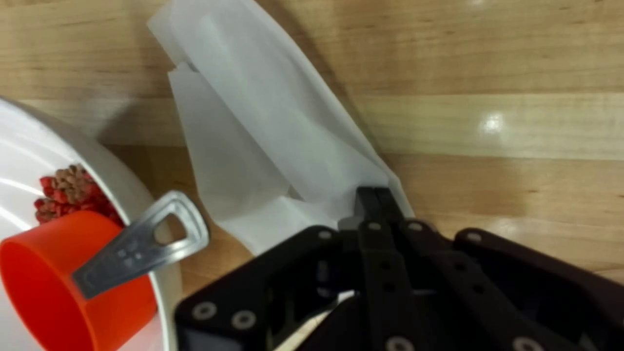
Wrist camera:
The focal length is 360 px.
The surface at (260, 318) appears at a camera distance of 86 millimeters.
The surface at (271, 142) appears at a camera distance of 178 millimeters.
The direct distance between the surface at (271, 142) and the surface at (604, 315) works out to 139 millimeters.
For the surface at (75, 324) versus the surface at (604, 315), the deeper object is the surface at (75, 324).
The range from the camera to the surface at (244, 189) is 190 millimeters.
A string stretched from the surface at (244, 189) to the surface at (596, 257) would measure 165 millimeters.
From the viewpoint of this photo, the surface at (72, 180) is 196 millimeters away.
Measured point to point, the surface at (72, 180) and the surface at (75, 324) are 78 millimeters apart.
